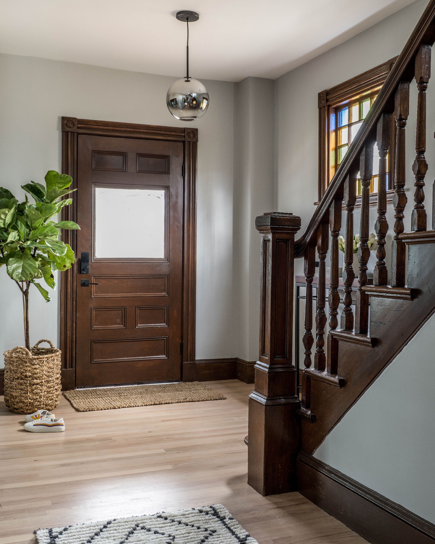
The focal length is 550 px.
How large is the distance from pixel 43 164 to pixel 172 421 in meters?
2.33

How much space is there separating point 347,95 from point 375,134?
2042 mm

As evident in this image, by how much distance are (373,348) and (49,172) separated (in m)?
2.84

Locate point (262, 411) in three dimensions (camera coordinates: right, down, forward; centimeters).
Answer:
(21, 64, 253)

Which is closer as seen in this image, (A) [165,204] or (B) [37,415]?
(B) [37,415]

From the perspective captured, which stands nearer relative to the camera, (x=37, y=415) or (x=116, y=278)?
(x=37, y=415)

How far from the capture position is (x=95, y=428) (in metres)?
3.59

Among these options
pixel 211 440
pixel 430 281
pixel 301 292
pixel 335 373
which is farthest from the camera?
pixel 301 292

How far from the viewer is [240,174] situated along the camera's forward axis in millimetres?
5125

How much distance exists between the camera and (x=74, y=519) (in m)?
2.28

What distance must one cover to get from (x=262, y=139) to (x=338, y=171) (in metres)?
2.81

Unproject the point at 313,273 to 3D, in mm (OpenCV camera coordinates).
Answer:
(460, 8, 2625)

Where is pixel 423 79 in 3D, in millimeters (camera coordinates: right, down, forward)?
(704, -660, 1871)

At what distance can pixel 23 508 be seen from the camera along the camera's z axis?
238 centimetres

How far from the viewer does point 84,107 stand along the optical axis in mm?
4605

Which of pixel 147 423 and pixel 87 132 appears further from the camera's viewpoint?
pixel 87 132

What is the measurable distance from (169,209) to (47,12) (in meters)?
1.88

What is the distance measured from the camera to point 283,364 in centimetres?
256

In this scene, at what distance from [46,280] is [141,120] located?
1694 millimetres

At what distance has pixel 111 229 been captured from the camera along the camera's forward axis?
475cm

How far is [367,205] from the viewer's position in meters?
2.18

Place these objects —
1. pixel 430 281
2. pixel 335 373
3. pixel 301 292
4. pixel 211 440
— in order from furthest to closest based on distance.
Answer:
1. pixel 301 292
2. pixel 211 440
3. pixel 335 373
4. pixel 430 281

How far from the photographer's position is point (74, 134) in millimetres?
4570
